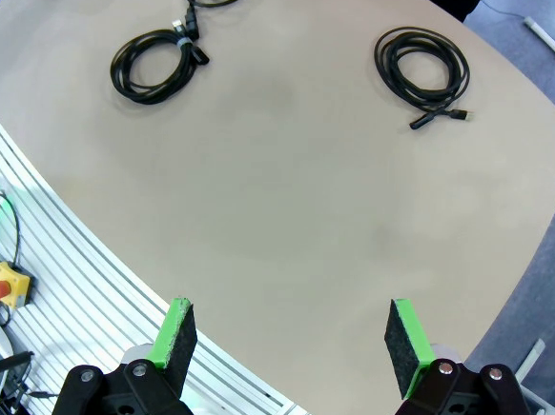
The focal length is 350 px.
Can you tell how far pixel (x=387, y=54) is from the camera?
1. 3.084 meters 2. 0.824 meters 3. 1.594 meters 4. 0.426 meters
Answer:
4.
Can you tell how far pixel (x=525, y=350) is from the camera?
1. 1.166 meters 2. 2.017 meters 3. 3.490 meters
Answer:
1.
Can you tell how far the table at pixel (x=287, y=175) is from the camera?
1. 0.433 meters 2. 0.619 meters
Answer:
1.
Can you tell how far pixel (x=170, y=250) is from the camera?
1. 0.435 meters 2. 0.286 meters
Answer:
1.
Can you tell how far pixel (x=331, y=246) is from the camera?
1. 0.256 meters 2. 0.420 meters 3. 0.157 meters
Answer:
2.
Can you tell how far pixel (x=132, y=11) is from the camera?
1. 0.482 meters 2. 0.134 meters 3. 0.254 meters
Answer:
1.
